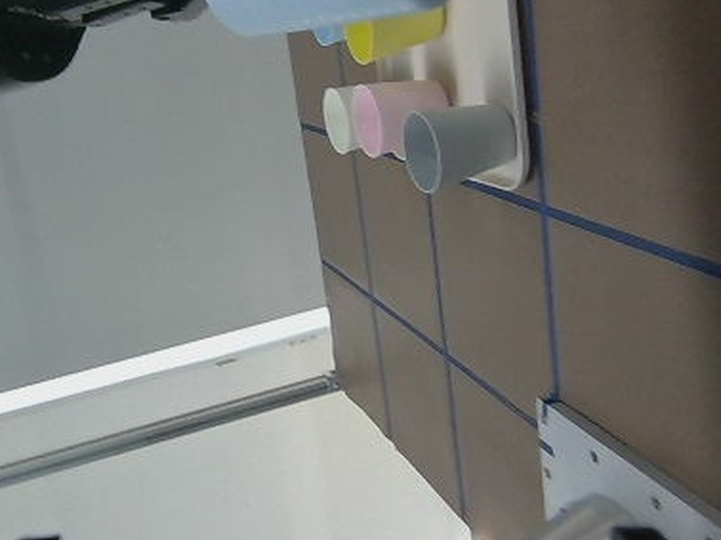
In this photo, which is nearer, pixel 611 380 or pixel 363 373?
pixel 611 380

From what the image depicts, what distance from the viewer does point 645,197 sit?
2.214 ft

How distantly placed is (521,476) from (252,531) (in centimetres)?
86.6

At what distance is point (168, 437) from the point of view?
5.150ft

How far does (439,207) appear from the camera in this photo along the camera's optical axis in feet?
3.318

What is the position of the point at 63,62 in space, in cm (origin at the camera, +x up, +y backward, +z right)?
(8.4, -34.7, -12.0)

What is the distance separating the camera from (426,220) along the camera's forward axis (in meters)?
1.056

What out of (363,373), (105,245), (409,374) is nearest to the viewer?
(409,374)

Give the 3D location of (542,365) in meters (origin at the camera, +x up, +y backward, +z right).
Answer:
(-0.092, -0.888, 0.175)

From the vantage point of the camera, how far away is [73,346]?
7.100 feet

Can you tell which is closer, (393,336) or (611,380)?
(611,380)

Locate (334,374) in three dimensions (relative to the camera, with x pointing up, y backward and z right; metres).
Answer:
(-0.191, -1.632, -0.048)

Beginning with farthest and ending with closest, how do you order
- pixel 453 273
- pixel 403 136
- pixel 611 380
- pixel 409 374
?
pixel 409 374 > pixel 453 273 > pixel 403 136 > pixel 611 380

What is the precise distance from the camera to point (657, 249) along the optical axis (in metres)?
0.680

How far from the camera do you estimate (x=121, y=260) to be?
212.8 cm

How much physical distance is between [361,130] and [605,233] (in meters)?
0.310

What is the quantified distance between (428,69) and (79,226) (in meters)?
1.344

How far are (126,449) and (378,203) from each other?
2.256 feet

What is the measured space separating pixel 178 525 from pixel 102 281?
71.4 cm

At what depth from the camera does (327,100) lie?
102.0 centimetres

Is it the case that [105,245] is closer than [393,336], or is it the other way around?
[393,336]

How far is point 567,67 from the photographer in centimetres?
71.9

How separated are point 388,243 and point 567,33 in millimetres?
525
